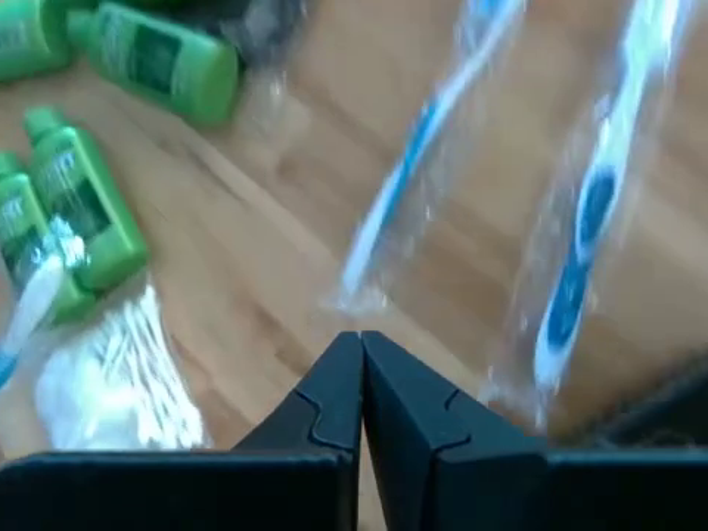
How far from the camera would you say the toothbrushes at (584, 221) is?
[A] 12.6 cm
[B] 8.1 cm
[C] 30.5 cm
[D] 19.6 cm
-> D
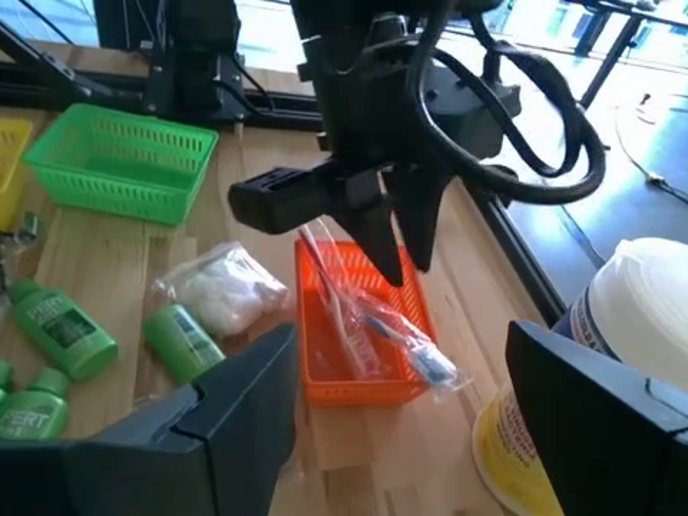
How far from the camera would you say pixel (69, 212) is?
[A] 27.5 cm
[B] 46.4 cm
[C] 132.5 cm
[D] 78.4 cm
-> B
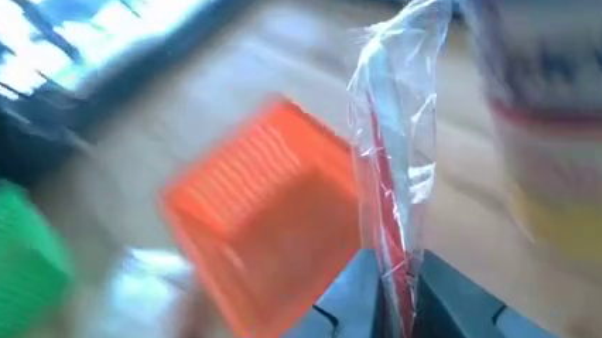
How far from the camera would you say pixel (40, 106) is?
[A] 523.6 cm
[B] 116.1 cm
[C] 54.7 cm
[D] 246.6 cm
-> C
